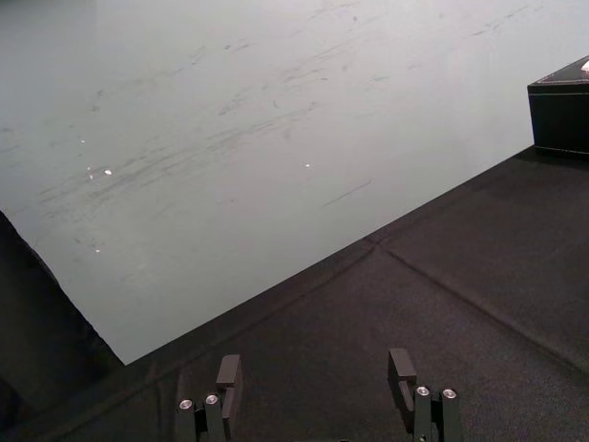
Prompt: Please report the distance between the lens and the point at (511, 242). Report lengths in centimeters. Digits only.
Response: 41.0

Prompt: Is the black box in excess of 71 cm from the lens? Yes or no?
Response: No.

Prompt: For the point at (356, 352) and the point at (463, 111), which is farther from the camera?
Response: point at (463, 111)

